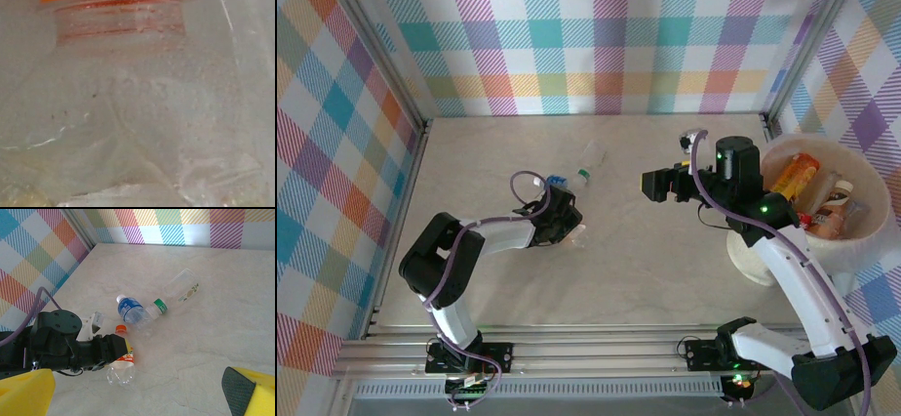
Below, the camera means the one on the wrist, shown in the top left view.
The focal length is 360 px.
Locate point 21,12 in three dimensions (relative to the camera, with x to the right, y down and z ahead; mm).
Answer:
(-28, -22, 85)

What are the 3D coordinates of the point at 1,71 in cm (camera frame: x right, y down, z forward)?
(-3.3, -0.8, 8.5)

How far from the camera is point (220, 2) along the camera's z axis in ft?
0.392

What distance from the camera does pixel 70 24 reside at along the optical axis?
6.7 centimetres

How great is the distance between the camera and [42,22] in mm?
88

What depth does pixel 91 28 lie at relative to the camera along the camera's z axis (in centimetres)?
6.6

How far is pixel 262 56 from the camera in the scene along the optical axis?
136mm

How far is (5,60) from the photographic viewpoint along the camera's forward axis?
85mm

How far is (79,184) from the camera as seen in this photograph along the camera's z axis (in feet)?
0.181

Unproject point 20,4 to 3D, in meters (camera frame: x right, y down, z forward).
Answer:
(-0.028, -0.024, 0.084)

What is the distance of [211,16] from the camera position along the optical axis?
0.118 m

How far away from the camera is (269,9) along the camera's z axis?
0.133 m
